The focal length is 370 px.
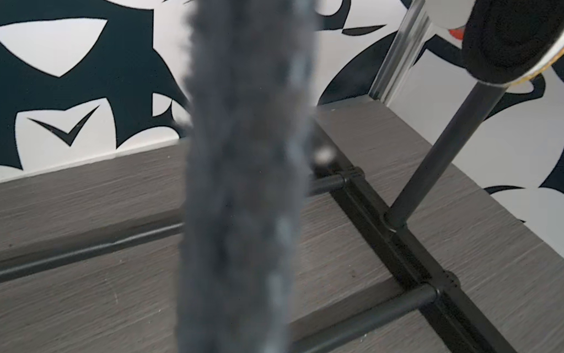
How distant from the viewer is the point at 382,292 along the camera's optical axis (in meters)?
0.454

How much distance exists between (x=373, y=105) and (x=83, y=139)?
52.2cm

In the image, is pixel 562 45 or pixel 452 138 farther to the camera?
pixel 452 138

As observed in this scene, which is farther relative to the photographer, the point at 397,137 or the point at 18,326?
the point at 397,137

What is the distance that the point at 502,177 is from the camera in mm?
687

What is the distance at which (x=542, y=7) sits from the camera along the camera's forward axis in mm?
208

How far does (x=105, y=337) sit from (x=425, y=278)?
1.105ft

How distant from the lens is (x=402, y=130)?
0.705 metres

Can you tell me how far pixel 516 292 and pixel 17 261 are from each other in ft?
1.836

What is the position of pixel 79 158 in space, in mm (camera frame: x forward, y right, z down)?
(458, -276, -23)

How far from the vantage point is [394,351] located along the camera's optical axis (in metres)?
0.410

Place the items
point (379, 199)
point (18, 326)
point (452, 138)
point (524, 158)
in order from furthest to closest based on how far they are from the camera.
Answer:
point (524, 158), point (379, 199), point (452, 138), point (18, 326)

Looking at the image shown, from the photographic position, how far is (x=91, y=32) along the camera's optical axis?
0.371 meters

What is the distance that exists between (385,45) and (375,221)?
37.1cm

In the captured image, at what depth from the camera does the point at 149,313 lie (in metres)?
0.348

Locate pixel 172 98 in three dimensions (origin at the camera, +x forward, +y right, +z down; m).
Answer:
(0.498, -0.155, -0.104)

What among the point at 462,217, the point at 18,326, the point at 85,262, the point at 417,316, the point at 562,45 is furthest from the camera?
the point at 462,217

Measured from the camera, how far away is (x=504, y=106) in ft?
2.158

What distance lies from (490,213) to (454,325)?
0.778 ft

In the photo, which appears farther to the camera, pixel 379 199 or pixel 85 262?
pixel 379 199

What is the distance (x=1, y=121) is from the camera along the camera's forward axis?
1.193 ft

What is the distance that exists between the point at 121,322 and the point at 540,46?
358 mm

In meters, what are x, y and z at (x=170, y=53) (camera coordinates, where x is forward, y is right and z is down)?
(0.454, -0.145, -0.150)
